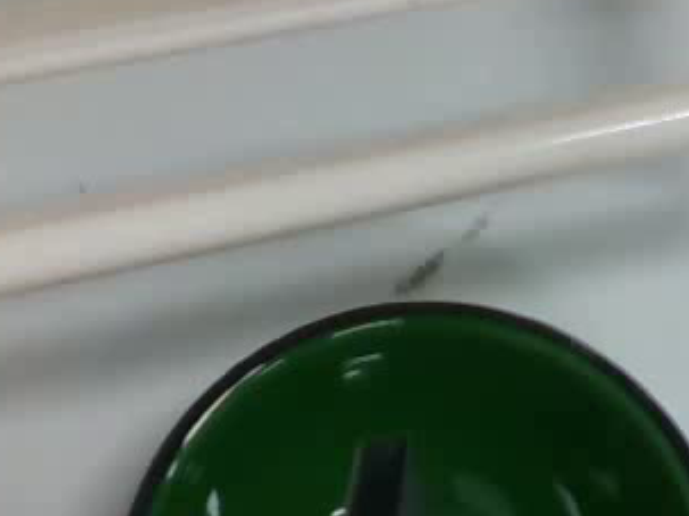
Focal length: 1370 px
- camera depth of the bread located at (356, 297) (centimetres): No bread in this image
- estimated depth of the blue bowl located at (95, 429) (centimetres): No blue bowl in this image
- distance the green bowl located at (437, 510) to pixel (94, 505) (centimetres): 9.7
